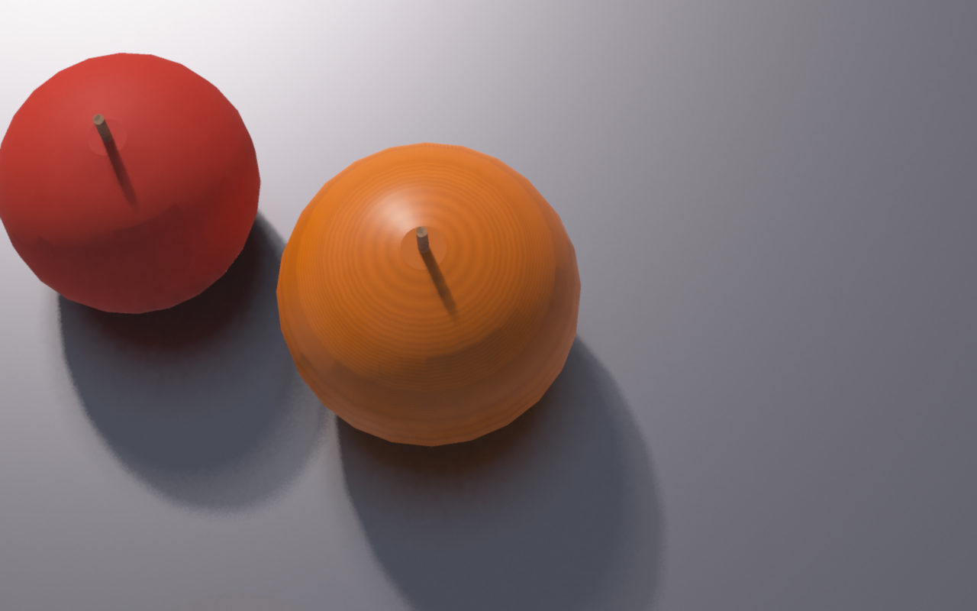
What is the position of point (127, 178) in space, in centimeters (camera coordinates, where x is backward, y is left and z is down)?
(-46.5, 8.2, -2.9)

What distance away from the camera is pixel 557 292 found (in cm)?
46.2

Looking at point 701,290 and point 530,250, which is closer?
point 530,250

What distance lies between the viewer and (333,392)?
46.4 cm

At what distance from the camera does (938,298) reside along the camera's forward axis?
0.513m

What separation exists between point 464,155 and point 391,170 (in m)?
0.018

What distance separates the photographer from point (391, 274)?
44.9cm

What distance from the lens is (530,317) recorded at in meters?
0.455

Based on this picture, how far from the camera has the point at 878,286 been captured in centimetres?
51.4

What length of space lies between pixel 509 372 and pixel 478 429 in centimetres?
1.9

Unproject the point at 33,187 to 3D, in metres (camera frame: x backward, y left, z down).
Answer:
(-0.469, 0.104, -0.027)

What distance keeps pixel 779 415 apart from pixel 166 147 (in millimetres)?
162

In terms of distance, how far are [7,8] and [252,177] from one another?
100 millimetres

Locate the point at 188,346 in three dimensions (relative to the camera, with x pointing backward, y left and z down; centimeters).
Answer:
(-51.2, 7.5, 1.0)

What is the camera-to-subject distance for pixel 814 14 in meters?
0.538

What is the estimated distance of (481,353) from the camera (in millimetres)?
451

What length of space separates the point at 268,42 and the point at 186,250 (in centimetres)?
8.5

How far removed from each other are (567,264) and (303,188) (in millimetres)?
89

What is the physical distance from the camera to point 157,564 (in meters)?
0.495

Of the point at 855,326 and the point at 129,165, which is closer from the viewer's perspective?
the point at 129,165

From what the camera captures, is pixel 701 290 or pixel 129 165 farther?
pixel 701 290
